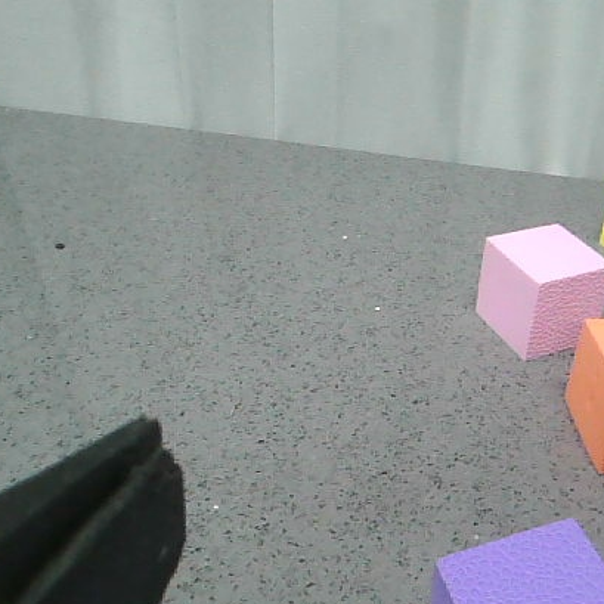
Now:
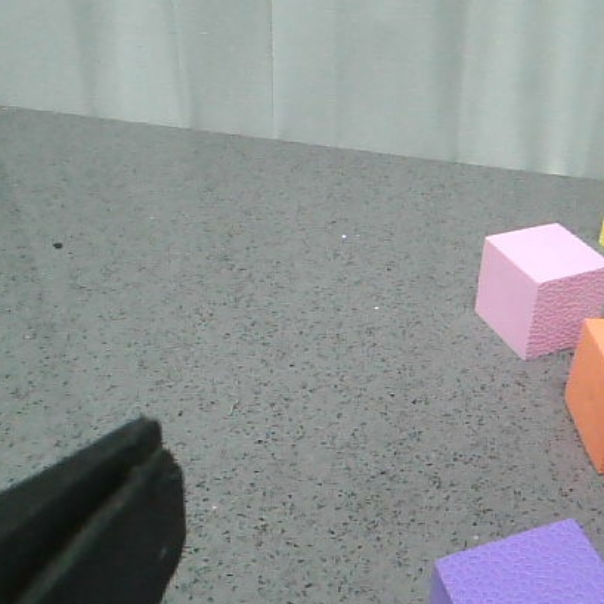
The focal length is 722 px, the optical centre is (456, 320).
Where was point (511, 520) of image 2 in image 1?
[512, 520]
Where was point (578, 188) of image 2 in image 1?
[578, 189]
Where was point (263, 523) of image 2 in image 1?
[265, 523]
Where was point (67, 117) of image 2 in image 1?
[68, 118]
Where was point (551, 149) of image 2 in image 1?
[552, 150]
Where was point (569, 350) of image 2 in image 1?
[569, 351]
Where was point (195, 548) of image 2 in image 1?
[197, 548]
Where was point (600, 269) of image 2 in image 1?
[600, 270]
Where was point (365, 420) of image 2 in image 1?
[366, 420]
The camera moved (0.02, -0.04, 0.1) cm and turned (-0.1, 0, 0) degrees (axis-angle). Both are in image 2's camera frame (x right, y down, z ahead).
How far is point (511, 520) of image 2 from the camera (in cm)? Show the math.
Match in image 1: (512, 520)
Lens distortion: small
With the camera's turn undone = (512, 520) rotated by (0.1, 0, 0) degrees = (512, 519)
Shift in x = 512 − 511 = 1 px, too small to triangulate
Depth by eye ≈ 35.6 cm
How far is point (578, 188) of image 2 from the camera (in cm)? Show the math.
Match in image 1: (578, 189)
Lens distortion: small
With the camera's turn undone = (578, 189) rotated by (0.1, 0, 0) degrees = (578, 188)
Shift in x = 578 − 578 = 0 px, too small to triangulate
Depth by eye ≈ 70.5 cm
